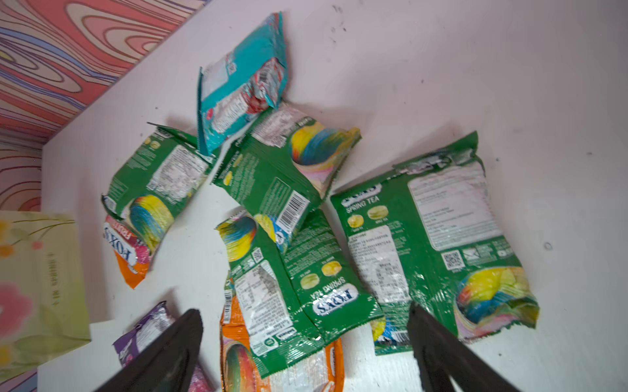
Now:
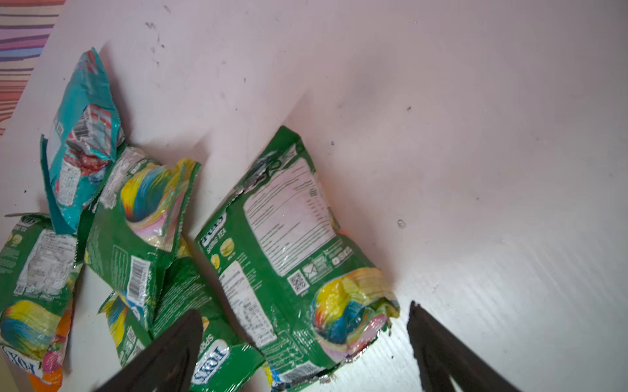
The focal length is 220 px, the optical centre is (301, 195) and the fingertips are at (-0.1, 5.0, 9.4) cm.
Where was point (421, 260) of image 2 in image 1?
[560, 282]
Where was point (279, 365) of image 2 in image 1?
[398, 323]
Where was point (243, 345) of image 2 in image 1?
[370, 295]
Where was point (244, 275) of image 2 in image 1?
[392, 239]
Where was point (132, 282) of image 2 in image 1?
[286, 211]
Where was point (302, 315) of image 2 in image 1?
[447, 288]
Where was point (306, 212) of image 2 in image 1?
[481, 206]
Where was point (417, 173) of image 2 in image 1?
[579, 209]
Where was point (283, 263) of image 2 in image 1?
[443, 240]
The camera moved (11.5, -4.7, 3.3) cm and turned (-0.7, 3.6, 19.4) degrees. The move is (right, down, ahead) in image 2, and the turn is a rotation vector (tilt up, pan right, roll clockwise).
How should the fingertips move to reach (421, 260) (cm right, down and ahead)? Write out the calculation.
In image 1: (560, 282)
Lens distortion: small
With the camera's turn undone = (560, 282) rotated by (0.7, -3.6, -19.4) degrees = (541, 191)
Shift in x = 541 - 421 = 120 px
Pixels from centre = 541 - 301 = 240 px
Depth = (focal length · move right - pixels from centre · move ahead) / shift = (220 · 11.5 - 240 · 3.3) / 120 = (2530 - 792) / 120 = 1738 / 120 = 14.5 cm
Right of the camera ≈ 8.0 cm
Down from the camera ≈ 4.0 cm
Offset = (right, down, depth) - fingertips = (8.0, 4.0, 14.5) - (-0.1, 5.0, 9.4) = (8.1, -1.0, 5.1) cm
Would closing now pinch that exact spot? no
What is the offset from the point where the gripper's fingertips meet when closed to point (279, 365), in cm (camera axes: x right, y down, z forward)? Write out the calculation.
In image 1: (398, 323)
Lens distortion: small
With the camera's turn undone = (398, 323) rotated by (0.7, -3.6, -19.4) degrees = (416, 280)
Shift in x = 416 - 279 = 137 px
Pixels from centre = 416 - 301 = 115 px
Depth = (focal length · move right - pixels from centre · move ahead) / shift = (220 · 11.5 - 115 · 3.3) / 137 = (2530 - 379.5) / 137 = 2150.5 / 137 = 15.7 cm
Right of the camera ≈ -1.6 cm
Down from the camera ≈ 11.4 cm
Offset = (right, down, depth) - fingertips = (-1.6, 11.4, 15.7) - (-0.1, 5.0, 9.4) = (-1.5, 6.4, 6.3) cm
Would closing now pinch that exact spot? no
